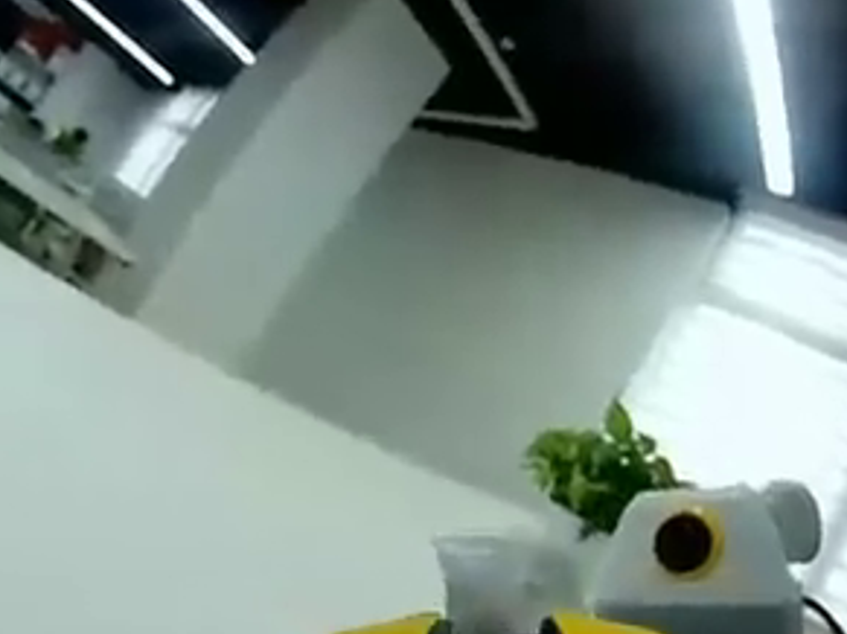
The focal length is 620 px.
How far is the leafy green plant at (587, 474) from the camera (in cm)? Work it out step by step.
Actual size ~ 24.3 cm
Endpoints: (551, 500), (644, 434)
Size in pixels = sqrt((644 - 551)**2 + (500 - 434)**2) = 114 px
Depth = focal length * actual size / size in pixels = 620 * 24.3 / 114 = 132.2 cm
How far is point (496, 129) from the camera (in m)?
3.890
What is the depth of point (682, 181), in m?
3.202
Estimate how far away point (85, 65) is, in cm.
473.1
